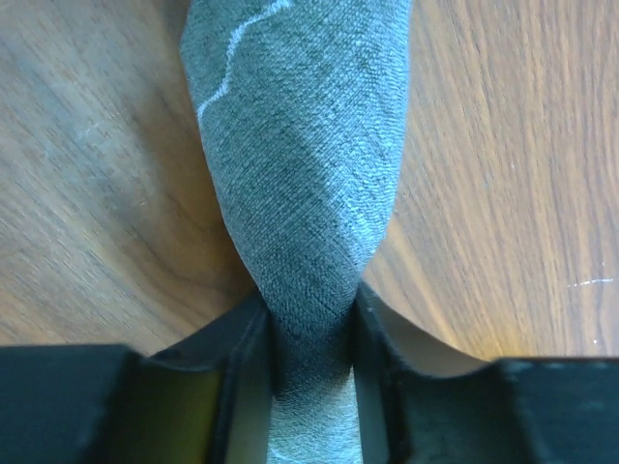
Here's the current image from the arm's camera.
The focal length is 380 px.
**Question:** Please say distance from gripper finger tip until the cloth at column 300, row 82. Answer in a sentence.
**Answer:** The distance from the fingertips to the cloth at column 300, row 82 is 82 millimetres.

